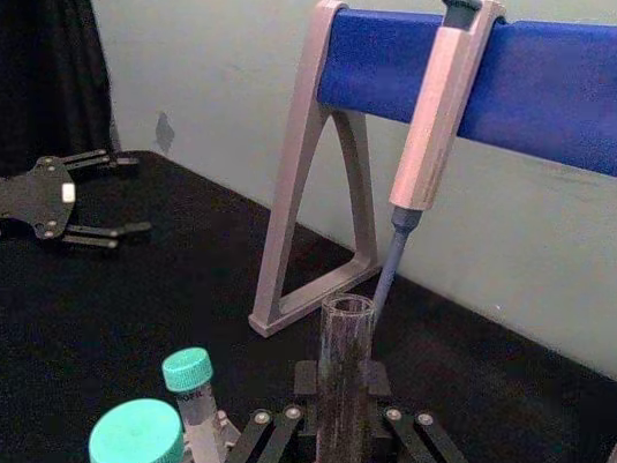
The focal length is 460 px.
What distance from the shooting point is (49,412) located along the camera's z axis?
1.108 feet

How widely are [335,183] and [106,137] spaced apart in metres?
0.629

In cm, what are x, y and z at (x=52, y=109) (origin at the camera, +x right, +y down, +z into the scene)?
(-50.1, -24.0, 89.5)

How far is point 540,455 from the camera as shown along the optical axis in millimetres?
308

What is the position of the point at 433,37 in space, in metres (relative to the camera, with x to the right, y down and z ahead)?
(0.077, -0.120, 0.277)

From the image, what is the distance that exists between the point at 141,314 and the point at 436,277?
29.9cm

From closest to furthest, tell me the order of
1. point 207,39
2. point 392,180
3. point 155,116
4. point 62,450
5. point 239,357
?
point 62,450 → point 239,357 → point 392,180 → point 207,39 → point 155,116

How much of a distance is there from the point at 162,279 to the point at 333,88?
0.926 feet

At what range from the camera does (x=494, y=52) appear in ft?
0.821

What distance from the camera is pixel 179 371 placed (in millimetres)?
205

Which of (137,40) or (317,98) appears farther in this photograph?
(137,40)

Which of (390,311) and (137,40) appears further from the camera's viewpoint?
(137,40)

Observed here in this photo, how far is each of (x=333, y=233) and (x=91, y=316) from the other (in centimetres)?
28.8

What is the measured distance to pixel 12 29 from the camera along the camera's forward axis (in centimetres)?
80.6

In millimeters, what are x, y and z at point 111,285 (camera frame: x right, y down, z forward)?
(-207, 57, 481)

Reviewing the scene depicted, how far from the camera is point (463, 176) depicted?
417 mm

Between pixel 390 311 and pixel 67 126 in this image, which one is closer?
pixel 390 311

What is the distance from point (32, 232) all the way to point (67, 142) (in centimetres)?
68.9

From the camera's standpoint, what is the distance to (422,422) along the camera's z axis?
13.4 cm

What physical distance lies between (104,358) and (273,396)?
5.95 inches

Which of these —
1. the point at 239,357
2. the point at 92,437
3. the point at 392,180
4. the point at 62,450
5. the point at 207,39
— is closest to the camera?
the point at 92,437

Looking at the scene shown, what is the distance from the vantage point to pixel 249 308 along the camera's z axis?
0.449m

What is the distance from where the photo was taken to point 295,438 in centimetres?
13.1
